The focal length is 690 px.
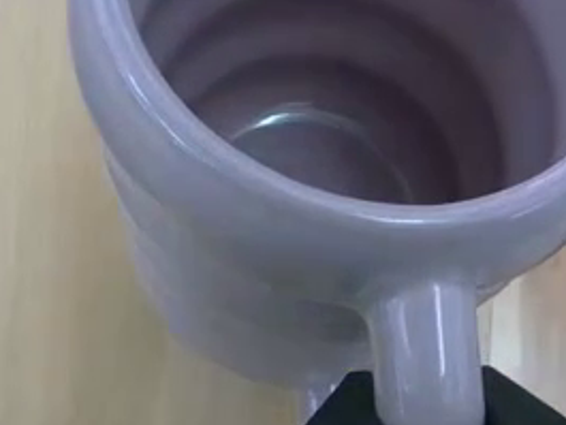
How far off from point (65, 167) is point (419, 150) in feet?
0.340

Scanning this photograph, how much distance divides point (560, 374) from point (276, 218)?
0.290 m

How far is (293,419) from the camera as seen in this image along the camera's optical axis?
184mm

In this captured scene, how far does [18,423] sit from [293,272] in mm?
130

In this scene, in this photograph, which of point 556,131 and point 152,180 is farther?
point 556,131

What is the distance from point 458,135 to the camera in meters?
0.162

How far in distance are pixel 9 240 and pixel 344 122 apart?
0.330 feet

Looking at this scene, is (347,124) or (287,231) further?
(347,124)

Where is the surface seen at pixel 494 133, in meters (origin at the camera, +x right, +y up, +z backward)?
(0.047, 0.017, -0.151)

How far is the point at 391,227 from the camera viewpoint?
8.4 cm

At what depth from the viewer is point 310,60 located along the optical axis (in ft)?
0.555

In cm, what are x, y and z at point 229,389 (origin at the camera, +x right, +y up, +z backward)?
(-1.4, -4.8, -18.7)

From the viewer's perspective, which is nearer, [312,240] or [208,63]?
[312,240]

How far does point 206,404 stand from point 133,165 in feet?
0.369

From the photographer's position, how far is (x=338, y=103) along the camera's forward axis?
17.7 centimetres

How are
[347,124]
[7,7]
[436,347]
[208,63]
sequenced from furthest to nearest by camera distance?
[7,7]
[347,124]
[208,63]
[436,347]

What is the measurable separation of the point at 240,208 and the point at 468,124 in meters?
0.089

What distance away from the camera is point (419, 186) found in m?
0.173

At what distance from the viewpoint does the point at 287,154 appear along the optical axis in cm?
17.7

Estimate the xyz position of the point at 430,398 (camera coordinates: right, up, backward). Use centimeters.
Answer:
(1.8, -2.3, -8.2)

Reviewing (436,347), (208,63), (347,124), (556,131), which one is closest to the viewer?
(436,347)

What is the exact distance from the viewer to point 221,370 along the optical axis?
0.618 ft

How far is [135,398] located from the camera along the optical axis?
7.37 inches
